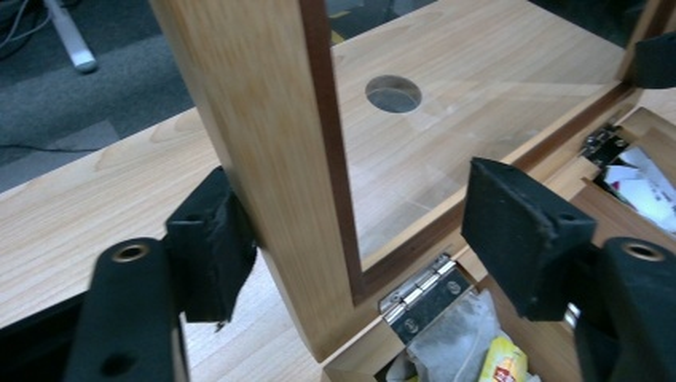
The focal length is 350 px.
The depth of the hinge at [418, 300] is 13.1 centimeters.
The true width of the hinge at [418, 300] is 1.8 centimeters.
